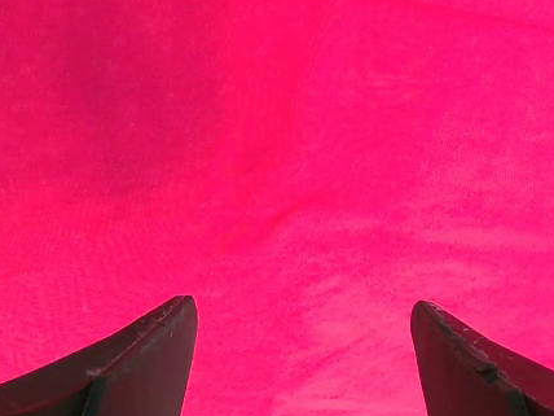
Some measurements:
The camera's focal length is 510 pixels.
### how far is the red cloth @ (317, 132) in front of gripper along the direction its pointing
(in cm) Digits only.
8.1

